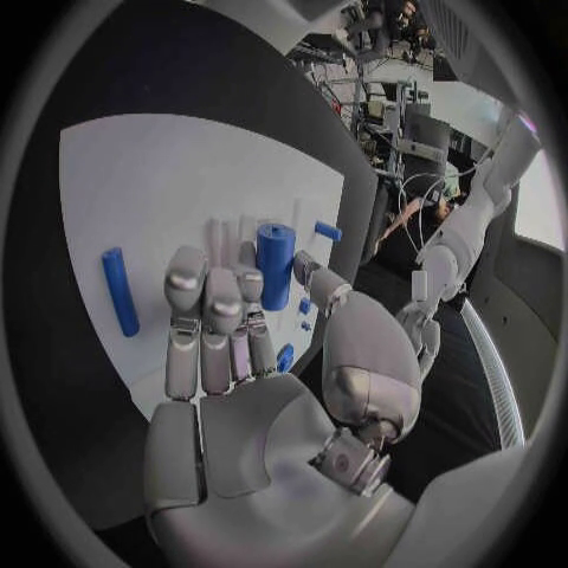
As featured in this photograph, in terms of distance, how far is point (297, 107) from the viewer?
0.15m

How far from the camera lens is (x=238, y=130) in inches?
4.67

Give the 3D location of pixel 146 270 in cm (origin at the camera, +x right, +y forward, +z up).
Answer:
(-10.5, 9.9, 0.8)

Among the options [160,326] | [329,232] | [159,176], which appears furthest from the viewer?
[329,232]

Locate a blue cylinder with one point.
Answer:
(275, 264)

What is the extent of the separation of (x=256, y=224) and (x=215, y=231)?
0.05 m

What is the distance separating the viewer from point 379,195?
3.841 ft

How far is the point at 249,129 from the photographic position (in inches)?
4.97

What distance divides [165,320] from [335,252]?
37.5 cm

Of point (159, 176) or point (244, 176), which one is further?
point (244, 176)

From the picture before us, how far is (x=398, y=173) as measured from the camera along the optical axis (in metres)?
0.87

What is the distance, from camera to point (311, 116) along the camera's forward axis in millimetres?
177

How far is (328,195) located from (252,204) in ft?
0.58

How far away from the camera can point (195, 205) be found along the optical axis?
115 millimetres

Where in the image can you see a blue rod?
[117,292]

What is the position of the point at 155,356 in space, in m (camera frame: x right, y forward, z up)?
(-0.123, 0.122, -0.058)

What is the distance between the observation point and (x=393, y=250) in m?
2.34

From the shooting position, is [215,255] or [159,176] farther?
[215,255]

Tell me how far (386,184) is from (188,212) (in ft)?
5.33
